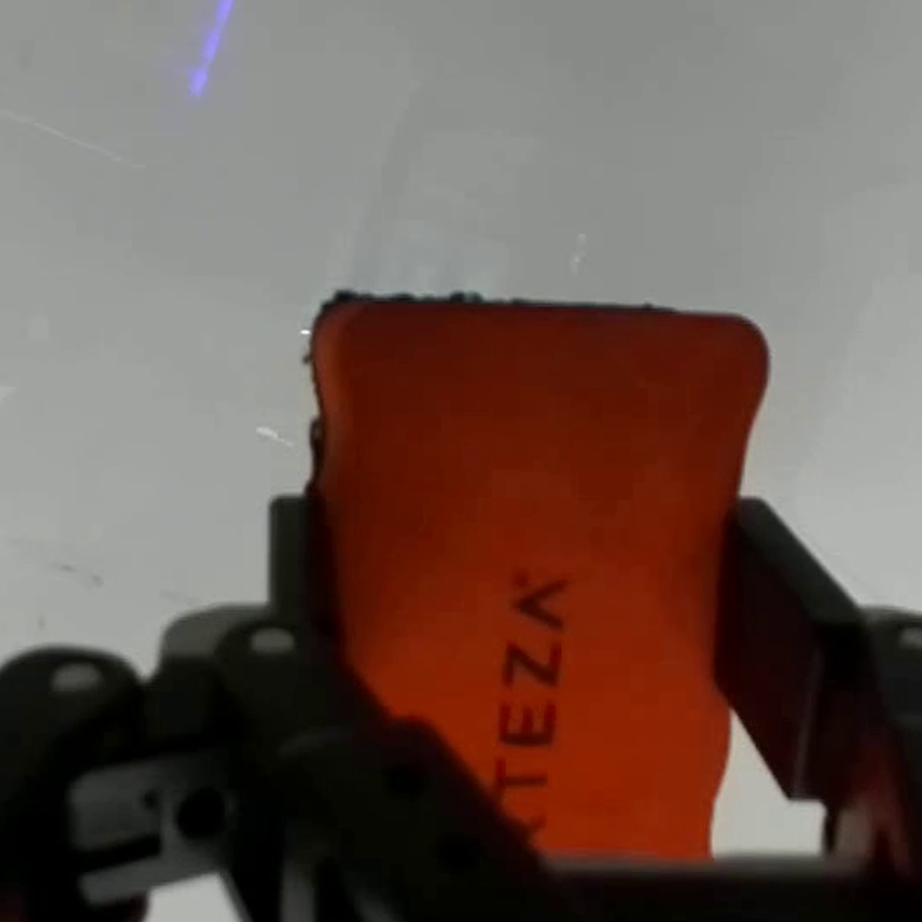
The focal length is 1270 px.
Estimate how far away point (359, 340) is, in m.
0.143
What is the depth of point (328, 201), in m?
0.268
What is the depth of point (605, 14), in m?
0.263
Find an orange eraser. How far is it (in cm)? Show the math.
Position in the image: (536, 425)
Endpoints: (323, 568), (716, 586)
Size in the image = sqrt((716 - 323)^2 + (586 - 568)^2) = 393 px
True size: about 4.7 cm
Depth = focal length * true size / size in the image = 1270 * 4.7 / 393 = 15.2 cm
